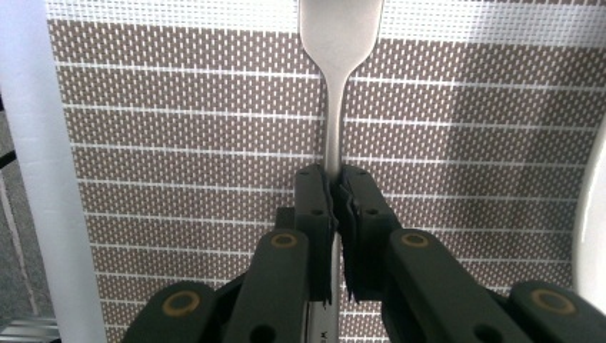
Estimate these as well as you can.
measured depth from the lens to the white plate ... 7.7 cm
